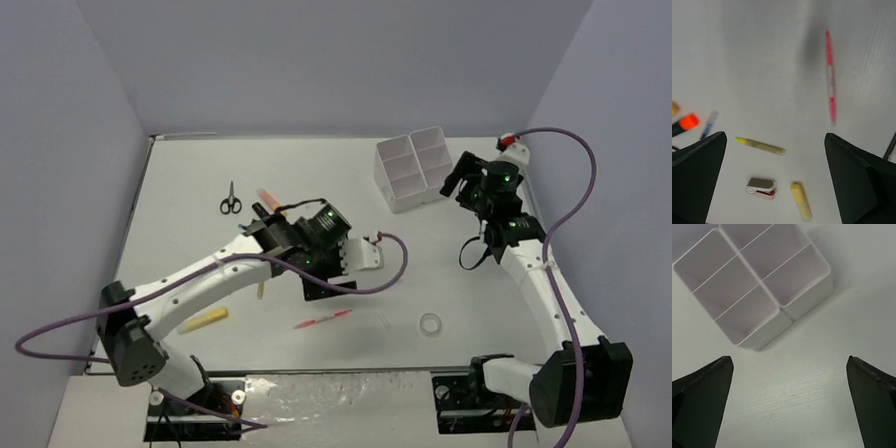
Q: Is the organiser box at x=810, y=300 located more distant from the camera compared to the surface at x=679, y=420? Answer yes or no.
A: yes
Q: Is the surface at x=771, y=238 located more distant from the camera compared to the surface at x=776, y=353? Answer yes or no.
A: no
Q: Find the depth of the surface at x=868, y=264. [centimetres]
A: 37.3 cm
Q: Would you say the surface at x=736, y=447 lies more than 20 cm from where the camera is? Answer yes or no.
A: yes
Q: From this vantage point, how far off is the surface at x=735, y=316, in centimetres?
A: 36.2 cm
Q: What's the z-distance of the surface at x=797, y=260 from the camera, in centimetres?
A: 33.2 cm
